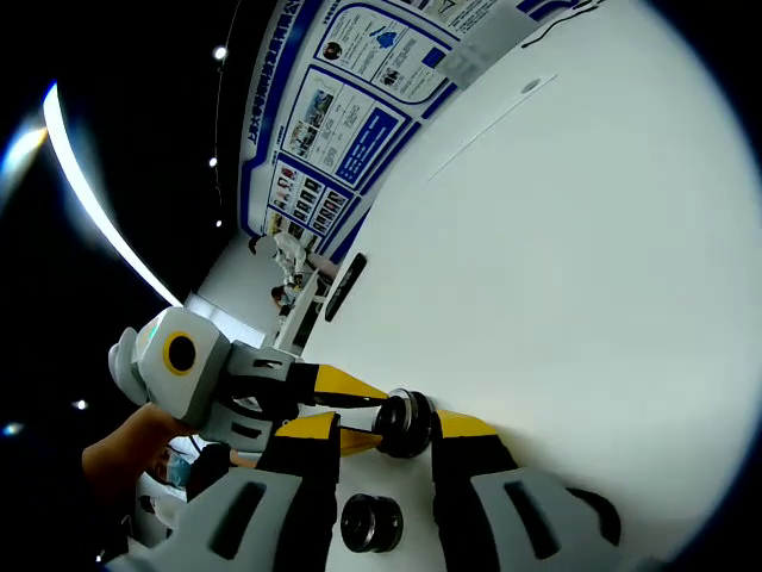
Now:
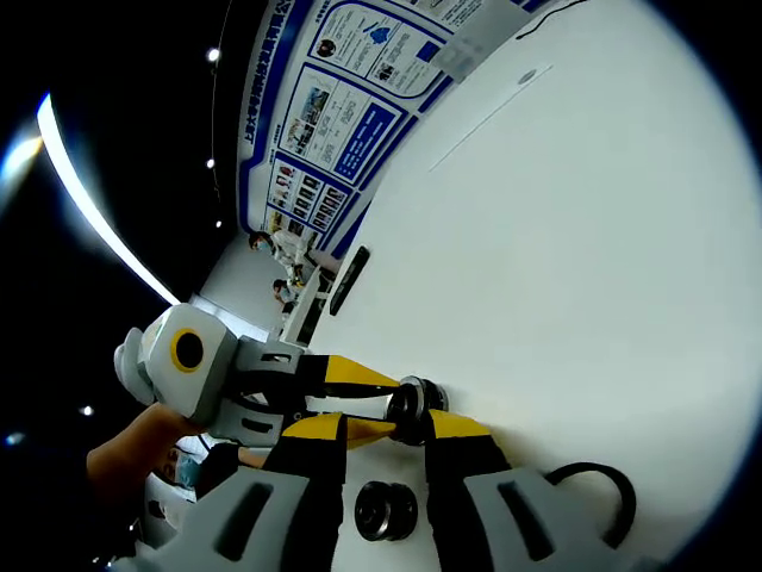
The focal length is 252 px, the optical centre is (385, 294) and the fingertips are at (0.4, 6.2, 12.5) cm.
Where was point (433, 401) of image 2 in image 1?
[421, 413]
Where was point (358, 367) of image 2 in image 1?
[348, 378]
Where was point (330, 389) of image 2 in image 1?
[319, 398]
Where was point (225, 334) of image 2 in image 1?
[218, 338]
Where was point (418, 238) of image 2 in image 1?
[414, 248]
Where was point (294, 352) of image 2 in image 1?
[285, 359]
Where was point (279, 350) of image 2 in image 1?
[271, 357]
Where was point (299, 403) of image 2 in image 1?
[290, 409]
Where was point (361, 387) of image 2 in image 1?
[349, 398]
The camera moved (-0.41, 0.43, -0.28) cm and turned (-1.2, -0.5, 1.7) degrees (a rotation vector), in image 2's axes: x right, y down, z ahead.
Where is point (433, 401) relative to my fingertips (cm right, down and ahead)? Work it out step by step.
Same point in image 1: (421, 413)
Lens distortion: small
Without the rotation = (421, 413) rotated by (1.2, 0.5, -1.7) degrees = (426, 406)
Parallax in x = 426 - 433 = -7 px, too small to triangulate
Depth by eye ~ 13.0 cm
Right of the camera ~ 2.7 cm
Down from the camera ~ 5.9 cm
From the fingertips = (right, down, depth) - fingertips = (2.7, 5.9, 13.0) - (0.4, 6.2, 12.5) = (2.3, -0.3, 0.5) cm
Between the fingers? maybe
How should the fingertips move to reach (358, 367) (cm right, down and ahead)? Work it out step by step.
Same point in image 1: (348, 378)
Lens distortion: small
Without the rotation = (348, 378) rotated by (1.2, 0.5, -1.7) degrees = (353, 373)
Parallax in y = 373 - 367 = 6 px, too small to triangulate
Depth by eye ~ 15.5 cm
Right of the camera = (x - centre x) * depth / focal length = (358 - 385) * 15.5 / 252 = -1.7 cm
Down from the camera = (y - centre y) * depth / focal length = (367 - 294) * 15.5 / 252 = 4.5 cm
From the fingertips = (right, down, depth) - fingertips = (-1.7, 4.5, 15.5) - (0.4, 6.2, 12.5) = (-2.1, -1.7, 3.0) cm
Between the fingers? no
